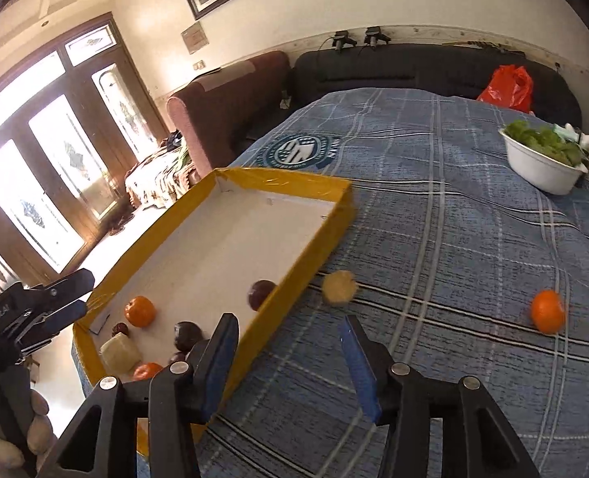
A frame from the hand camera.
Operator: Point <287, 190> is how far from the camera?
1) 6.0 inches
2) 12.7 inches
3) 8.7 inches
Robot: 2
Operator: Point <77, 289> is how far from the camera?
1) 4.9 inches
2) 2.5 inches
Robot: 1
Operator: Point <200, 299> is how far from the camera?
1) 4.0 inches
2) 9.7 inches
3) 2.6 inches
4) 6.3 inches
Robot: 2
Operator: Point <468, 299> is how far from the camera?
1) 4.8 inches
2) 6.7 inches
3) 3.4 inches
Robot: 2
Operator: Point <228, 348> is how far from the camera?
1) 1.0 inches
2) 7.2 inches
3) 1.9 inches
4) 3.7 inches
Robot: 4
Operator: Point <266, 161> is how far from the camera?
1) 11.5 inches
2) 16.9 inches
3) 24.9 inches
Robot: 2
